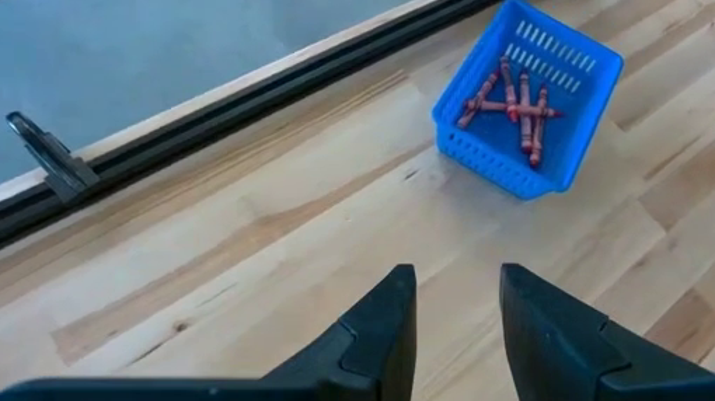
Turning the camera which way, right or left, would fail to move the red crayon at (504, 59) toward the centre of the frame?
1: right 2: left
2
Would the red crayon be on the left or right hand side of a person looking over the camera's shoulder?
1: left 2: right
2
